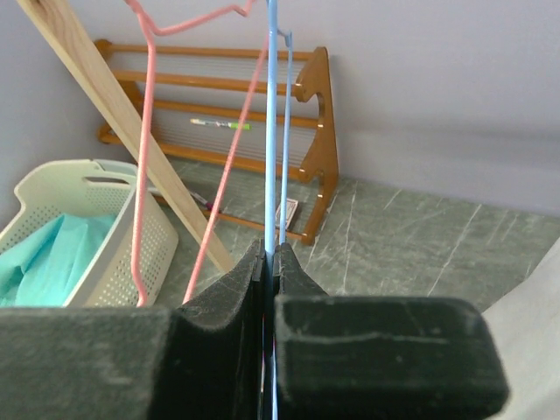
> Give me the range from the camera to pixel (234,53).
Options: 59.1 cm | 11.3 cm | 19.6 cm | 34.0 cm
59.1 cm
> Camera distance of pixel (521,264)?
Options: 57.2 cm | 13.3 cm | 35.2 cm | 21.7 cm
57.2 cm
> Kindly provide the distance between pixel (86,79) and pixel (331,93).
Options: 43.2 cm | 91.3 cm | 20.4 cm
43.2 cm
